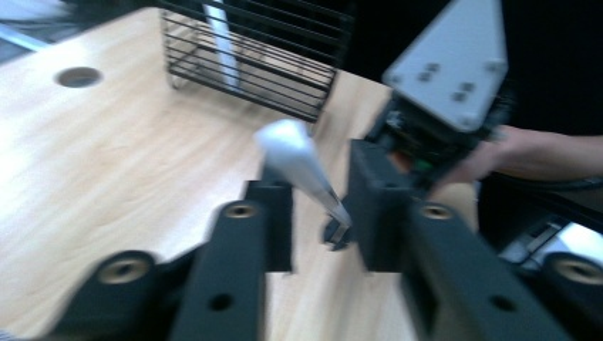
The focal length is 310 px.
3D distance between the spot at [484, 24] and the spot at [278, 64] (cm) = 37.1
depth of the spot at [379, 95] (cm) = 49.5
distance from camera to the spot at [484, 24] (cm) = 17.0
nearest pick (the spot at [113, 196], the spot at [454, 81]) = spot at [454, 81]
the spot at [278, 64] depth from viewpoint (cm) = 50.2
